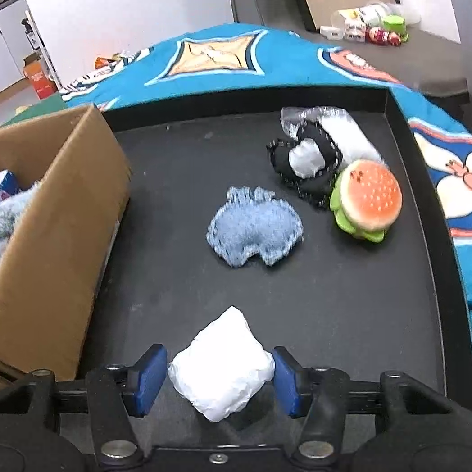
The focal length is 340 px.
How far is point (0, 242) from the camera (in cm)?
19.6
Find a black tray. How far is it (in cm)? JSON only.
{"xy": [350, 304], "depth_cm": 19.3}
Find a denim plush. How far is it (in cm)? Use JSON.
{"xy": [255, 223], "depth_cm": 21.6}
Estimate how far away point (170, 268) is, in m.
0.231
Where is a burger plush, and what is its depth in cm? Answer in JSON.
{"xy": [365, 202], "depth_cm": 19.5}
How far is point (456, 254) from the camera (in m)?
0.162
